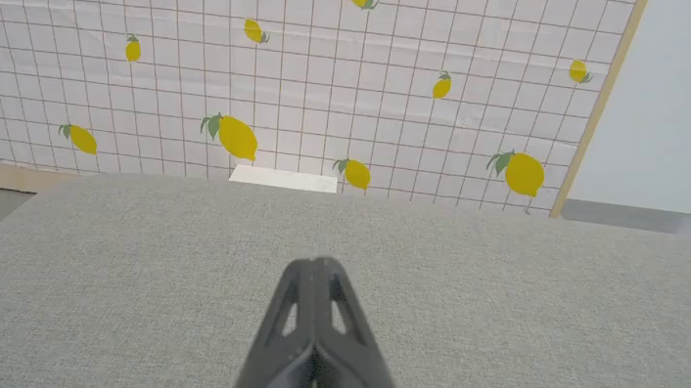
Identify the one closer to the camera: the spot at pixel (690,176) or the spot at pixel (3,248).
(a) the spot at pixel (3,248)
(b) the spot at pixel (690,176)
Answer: a
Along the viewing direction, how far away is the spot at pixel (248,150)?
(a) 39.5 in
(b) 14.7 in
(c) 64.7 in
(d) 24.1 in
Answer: a
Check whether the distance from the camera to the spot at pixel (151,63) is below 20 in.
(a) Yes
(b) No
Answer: b
